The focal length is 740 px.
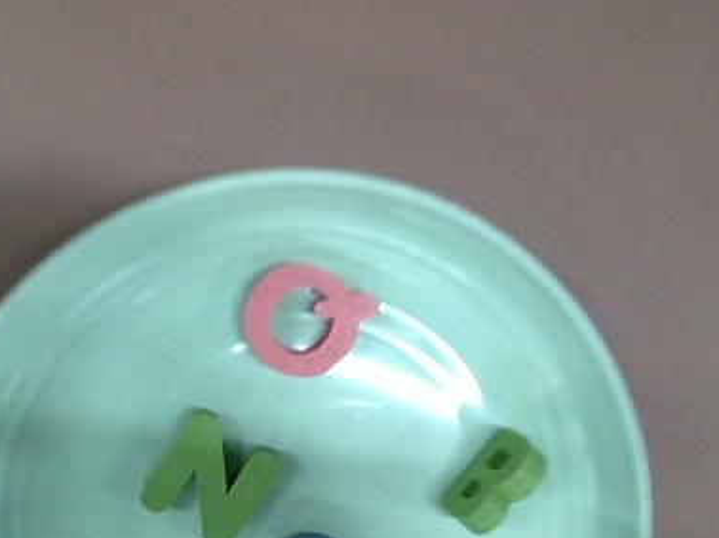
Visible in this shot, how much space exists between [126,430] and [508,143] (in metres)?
0.139

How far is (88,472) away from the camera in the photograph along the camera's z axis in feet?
0.637

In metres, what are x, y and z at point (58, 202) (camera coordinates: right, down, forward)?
(-0.084, -0.018, 0.203)

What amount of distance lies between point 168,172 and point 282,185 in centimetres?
3.7

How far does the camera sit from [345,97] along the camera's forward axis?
217 mm

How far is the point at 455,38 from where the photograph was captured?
0.732ft

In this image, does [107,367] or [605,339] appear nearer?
[107,367]

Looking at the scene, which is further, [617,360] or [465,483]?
[617,360]

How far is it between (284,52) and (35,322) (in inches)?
4.00

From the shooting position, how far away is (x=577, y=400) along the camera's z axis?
0.687 ft

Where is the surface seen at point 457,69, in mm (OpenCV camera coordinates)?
(29, -59, 223)

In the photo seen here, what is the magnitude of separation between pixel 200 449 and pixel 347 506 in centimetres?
4.5

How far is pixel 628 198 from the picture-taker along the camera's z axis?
231mm

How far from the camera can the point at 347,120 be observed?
21.7 centimetres

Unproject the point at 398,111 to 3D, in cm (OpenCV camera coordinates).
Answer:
(1.1, -4.6, 22.0)

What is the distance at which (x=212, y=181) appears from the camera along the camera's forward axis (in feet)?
0.625

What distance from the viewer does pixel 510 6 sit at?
226mm

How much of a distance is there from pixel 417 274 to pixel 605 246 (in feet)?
0.214

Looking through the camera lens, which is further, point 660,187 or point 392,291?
point 660,187

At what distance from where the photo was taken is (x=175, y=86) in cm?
20.9

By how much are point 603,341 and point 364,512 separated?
0.297 feet
